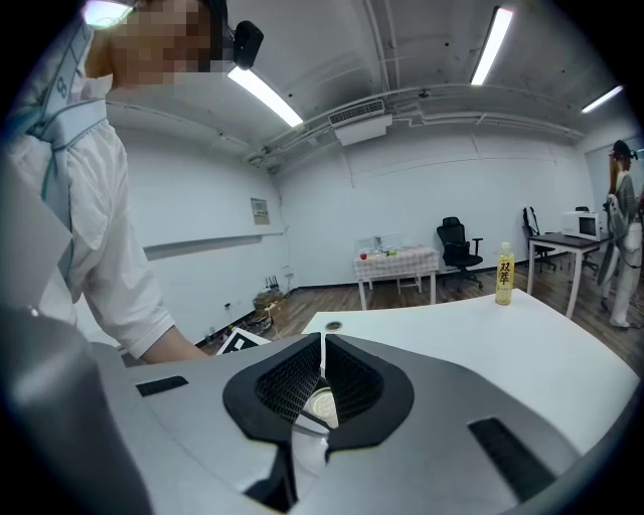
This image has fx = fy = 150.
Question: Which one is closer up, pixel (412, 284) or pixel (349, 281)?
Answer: Pixel (412, 284).

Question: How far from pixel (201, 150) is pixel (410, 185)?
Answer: 3.57m.

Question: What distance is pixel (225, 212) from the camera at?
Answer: 2.18m.

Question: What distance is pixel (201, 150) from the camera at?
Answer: 1.72m.

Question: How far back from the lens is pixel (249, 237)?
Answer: 2.64m.

